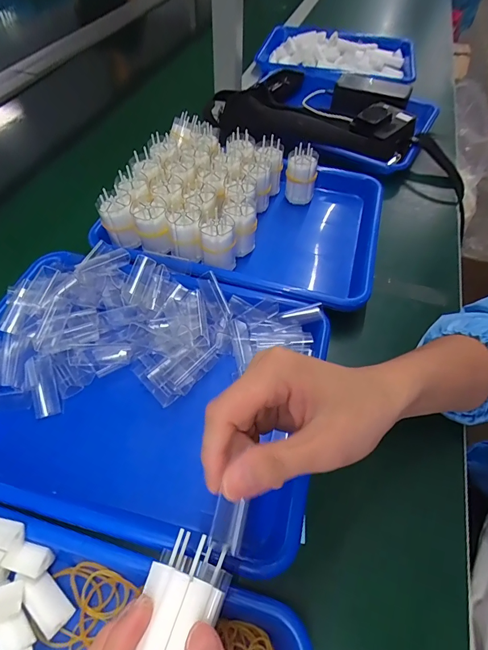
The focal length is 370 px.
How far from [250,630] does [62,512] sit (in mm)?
152

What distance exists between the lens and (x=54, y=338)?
1.149 ft

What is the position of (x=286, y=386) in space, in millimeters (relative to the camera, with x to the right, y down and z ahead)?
(23, 34, 203)

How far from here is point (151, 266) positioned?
0.390 m

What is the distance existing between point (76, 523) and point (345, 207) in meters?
0.486

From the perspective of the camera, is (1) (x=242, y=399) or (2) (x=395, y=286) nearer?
(1) (x=242, y=399)

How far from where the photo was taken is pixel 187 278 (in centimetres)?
40.3

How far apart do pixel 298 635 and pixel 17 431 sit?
267 millimetres

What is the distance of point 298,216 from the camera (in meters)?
0.521

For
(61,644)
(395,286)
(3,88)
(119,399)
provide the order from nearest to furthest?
(61,644)
(119,399)
(395,286)
(3,88)

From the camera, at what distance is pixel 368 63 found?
83.7cm

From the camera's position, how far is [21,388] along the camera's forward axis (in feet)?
1.101

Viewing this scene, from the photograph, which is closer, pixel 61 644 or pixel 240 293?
pixel 61 644

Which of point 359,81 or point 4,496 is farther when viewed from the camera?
point 359,81

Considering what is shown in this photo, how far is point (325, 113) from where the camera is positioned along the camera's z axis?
2.120ft

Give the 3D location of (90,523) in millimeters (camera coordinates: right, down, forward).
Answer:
(-109, 141, 263)

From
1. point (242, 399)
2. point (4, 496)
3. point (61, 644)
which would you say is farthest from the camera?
point (4, 496)

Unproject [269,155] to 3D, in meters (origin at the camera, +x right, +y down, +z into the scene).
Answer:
(0.033, -0.219, 0.478)

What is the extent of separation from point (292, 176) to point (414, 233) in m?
0.215

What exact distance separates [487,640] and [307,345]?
32.0cm

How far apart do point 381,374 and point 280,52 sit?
3.010 ft

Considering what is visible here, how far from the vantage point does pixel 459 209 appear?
55.2 centimetres

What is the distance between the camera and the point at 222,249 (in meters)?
0.400
